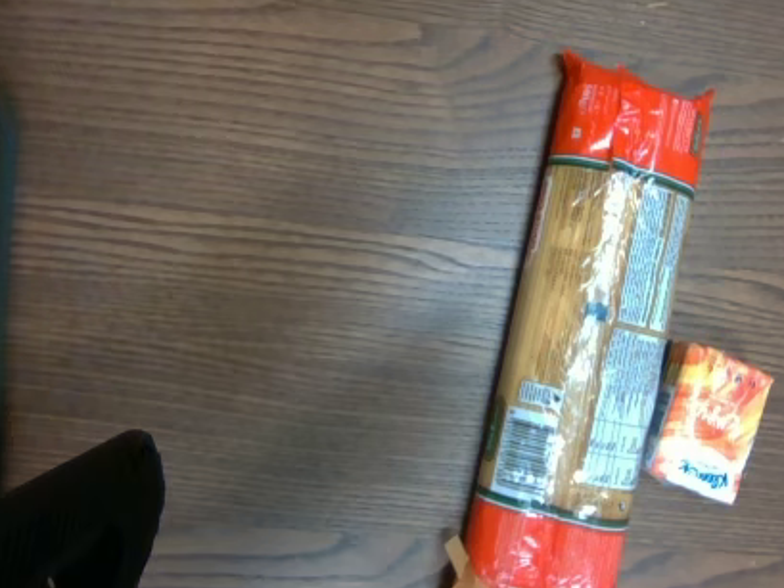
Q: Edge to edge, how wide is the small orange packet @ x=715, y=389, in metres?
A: 0.055 metres
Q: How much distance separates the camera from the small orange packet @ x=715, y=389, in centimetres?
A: 33.3 centimetres
